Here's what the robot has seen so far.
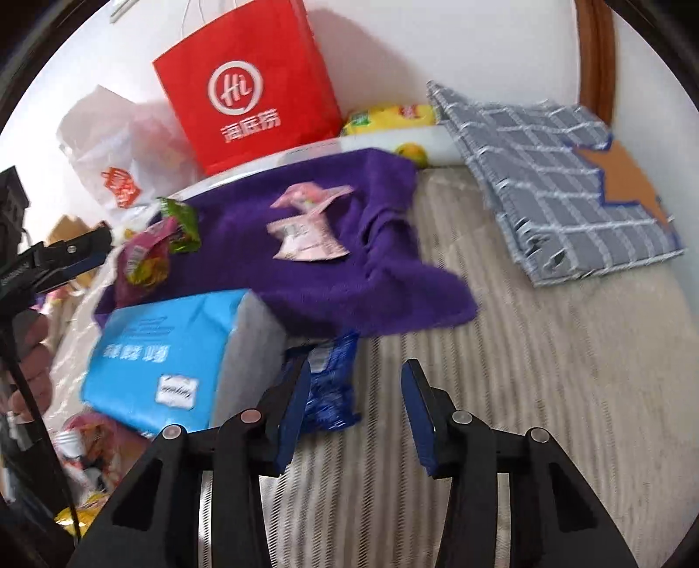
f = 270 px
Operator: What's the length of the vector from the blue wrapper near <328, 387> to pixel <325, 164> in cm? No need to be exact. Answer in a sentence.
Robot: That's roughly 24 centimetres.
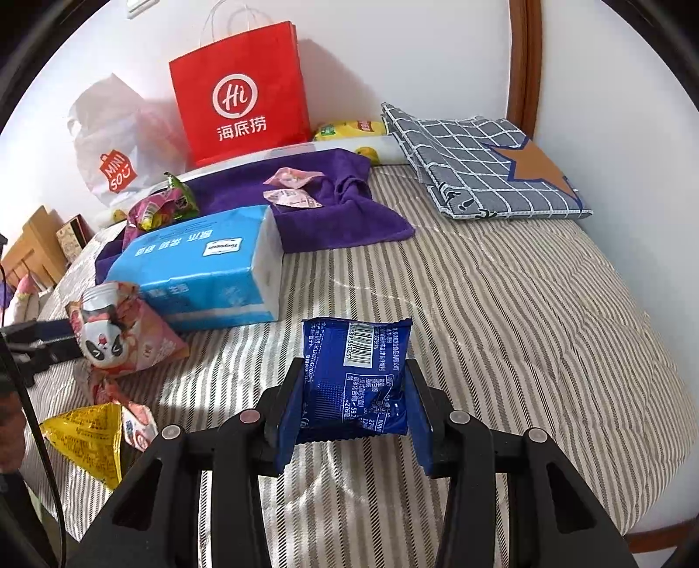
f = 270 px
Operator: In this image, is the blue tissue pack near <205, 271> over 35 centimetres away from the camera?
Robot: no
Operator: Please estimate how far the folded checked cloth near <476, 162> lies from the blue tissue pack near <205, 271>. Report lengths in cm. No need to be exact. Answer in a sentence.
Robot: It's about 37 centimetres.
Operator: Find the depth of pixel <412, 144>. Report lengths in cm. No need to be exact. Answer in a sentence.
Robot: It's roughly 31 centimetres from the lens.
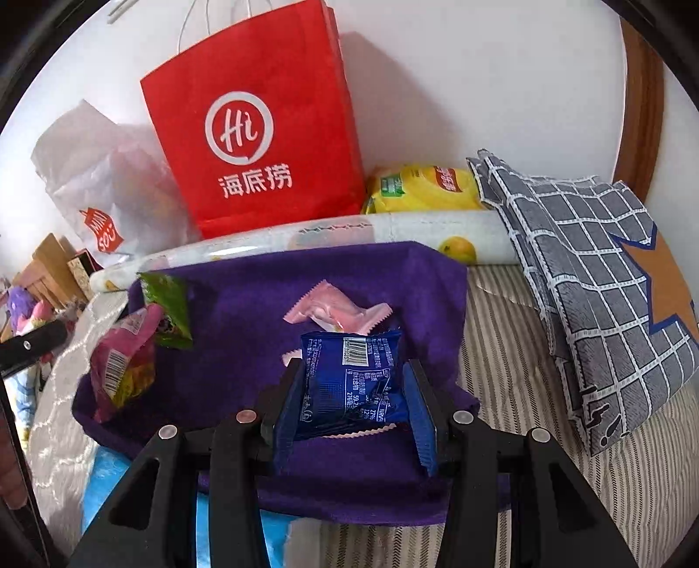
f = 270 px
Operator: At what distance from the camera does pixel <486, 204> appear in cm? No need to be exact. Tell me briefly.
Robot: Approximately 27 centimetres.
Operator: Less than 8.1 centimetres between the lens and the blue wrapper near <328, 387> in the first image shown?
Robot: no
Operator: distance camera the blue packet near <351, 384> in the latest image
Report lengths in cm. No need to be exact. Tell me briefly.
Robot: Looks like 11 centimetres.
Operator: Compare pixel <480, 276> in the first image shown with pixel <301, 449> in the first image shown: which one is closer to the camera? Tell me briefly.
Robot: Should be pixel <301, 449> in the first image shown.
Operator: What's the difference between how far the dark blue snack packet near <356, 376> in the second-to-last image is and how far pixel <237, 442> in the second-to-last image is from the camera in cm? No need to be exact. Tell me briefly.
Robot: 4 centimetres.
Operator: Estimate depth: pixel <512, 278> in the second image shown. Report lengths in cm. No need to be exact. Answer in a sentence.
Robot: I'd say 20 centimetres.
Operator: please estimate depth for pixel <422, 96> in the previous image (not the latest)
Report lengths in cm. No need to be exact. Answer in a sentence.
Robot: Pixel <422, 96> in the previous image (not the latest) sits about 43 centimetres away.
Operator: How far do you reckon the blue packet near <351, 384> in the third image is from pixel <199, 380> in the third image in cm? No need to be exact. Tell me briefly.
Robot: ~16 centimetres
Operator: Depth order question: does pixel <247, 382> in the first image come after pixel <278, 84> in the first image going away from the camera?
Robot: no
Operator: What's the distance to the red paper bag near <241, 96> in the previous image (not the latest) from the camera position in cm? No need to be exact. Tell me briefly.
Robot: Approximately 32 centimetres.
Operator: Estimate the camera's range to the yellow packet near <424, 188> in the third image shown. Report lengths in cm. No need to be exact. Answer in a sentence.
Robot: That's 29 centimetres.
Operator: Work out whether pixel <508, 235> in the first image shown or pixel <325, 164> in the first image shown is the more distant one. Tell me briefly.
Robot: Pixel <325, 164> in the first image shown, by depth.
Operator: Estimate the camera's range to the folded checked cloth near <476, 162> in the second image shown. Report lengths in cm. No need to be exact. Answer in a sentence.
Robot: Its depth is about 32 centimetres.
